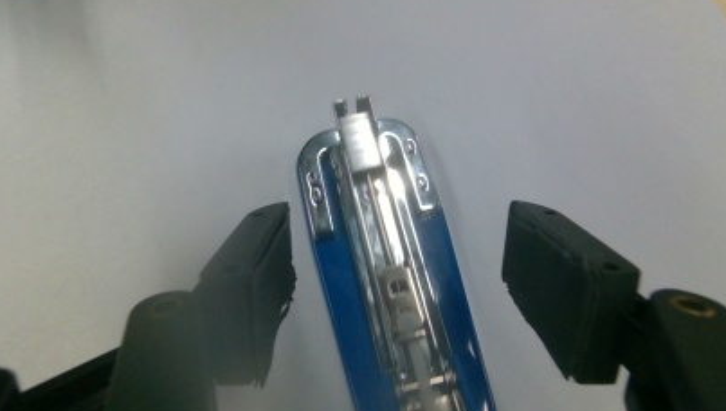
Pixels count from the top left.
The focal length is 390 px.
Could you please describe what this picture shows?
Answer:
The picture shows a long blue and silver metal object, possibly a stapler, lying on a plain pale surface between two dark gripper jaws.
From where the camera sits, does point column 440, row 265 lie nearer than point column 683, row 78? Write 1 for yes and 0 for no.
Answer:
1
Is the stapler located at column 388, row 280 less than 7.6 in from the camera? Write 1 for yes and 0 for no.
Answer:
1
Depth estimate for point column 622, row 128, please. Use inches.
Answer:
Approximately 7.2 in.
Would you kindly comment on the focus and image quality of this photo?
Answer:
The image is somewhat soft and grainy, with bright reflections on the shiny metal.
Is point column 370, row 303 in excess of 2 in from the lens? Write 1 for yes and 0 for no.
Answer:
1
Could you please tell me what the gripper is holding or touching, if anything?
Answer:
The gripper doesn't appear to be holding anything, as its jaws are open with a gap on each side of the object between them.
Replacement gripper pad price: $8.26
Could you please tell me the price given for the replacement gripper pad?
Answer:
The price given for the replacement gripper pad is $8.26.
